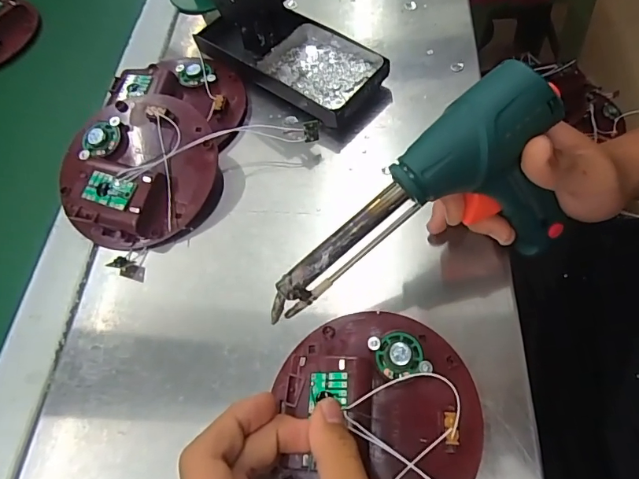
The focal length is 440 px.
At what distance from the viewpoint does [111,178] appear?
32.9 centimetres

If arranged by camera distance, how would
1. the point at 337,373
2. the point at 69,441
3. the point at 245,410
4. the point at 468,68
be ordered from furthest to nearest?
the point at 468,68 > the point at 69,441 > the point at 337,373 > the point at 245,410

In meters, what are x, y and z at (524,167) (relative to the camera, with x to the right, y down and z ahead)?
(0.106, -0.037, 0.214)

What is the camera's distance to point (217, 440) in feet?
0.677

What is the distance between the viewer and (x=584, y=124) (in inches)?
27.11

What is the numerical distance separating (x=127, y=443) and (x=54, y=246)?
156mm

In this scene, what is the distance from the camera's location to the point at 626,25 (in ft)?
4.460

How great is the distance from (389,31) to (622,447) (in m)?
0.408

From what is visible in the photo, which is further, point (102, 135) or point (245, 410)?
point (102, 135)

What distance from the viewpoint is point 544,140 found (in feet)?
0.655

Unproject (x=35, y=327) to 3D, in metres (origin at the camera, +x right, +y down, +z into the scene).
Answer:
(-0.187, 0.057, 0.320)

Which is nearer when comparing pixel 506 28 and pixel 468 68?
pixel 468 68

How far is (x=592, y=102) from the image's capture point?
2.282 ft

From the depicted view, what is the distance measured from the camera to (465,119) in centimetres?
20.7

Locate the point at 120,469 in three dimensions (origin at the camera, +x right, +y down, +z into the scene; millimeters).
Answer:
(-111, 129, 272)

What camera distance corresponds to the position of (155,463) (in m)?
0.271

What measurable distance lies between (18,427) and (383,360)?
0.222m

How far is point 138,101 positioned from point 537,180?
0.308 meters

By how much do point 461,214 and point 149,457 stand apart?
23.0 centimetres

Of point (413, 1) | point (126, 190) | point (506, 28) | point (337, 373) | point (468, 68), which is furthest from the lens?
point (506, 28)

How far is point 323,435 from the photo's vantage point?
22.2cm

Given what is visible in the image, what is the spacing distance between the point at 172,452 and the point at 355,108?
269 millimetres

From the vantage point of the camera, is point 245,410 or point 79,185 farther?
point 79,185
